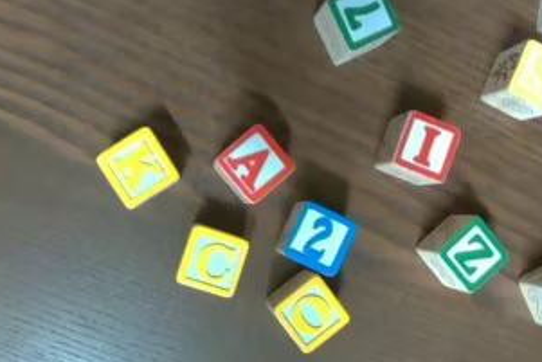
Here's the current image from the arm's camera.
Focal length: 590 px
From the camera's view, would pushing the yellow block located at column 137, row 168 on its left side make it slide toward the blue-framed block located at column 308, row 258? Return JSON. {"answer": "yes"}
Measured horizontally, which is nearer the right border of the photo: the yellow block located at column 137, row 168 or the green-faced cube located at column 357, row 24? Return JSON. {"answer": "the green-faced cube"}
